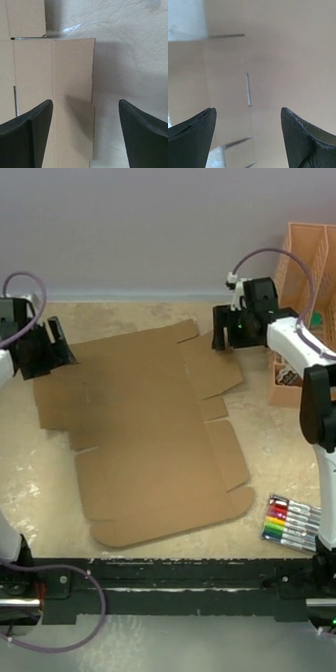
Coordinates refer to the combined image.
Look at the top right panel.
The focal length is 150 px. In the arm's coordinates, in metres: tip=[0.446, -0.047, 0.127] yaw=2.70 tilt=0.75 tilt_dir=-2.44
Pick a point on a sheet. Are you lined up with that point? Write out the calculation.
Sheet: pixel (301, 67)
Spot straight below the gripper: (226, 90)
Offset right in the image ≈ 0.148 m
Offset up in the image ≈ 0.038 m
Image right, in the arm's axes = (cos(yaw), sin(yaw)) = (cos(2.70), sin(2.70)) = (-0.904, 0.427)
Image up, in the arm's axes = (-sin(yaw), cos(yaw)) = (-0.427, -0.904)
Move = offset right × image right + offset up × image up = 0.148 × (-0.904, 0.427) + 0.038 × (-0.427, -0.904) = (-0.150, 0.029) m
New position = tip + move = (0.446, -0.047) + (-0.150, 0.029) = (0.296, -0.018) m
Length of the move = √((-0.150)² + 0.029²) = 0.153 m
Lined up (within 0.02 m)? 0.153 ≥ 0.02, so no
